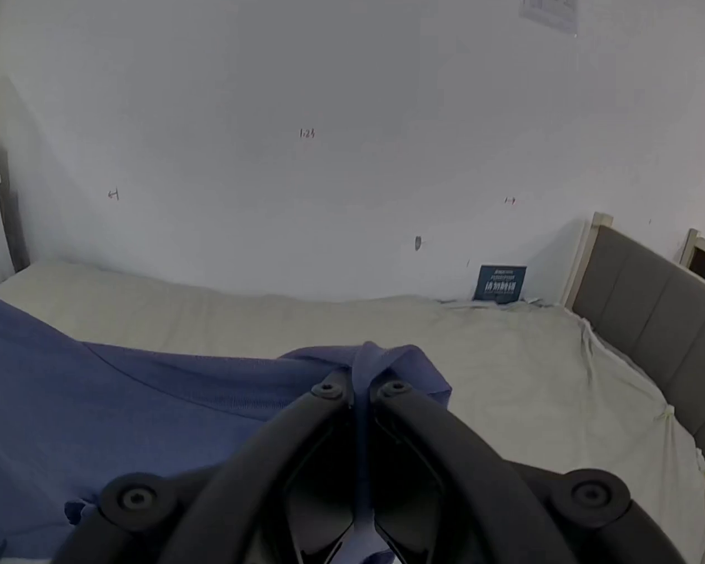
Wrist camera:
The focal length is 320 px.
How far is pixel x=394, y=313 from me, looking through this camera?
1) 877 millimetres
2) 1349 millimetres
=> 1
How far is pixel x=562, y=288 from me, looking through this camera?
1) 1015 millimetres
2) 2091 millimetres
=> 1
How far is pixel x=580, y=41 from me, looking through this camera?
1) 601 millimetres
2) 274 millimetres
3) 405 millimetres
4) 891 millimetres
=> 1
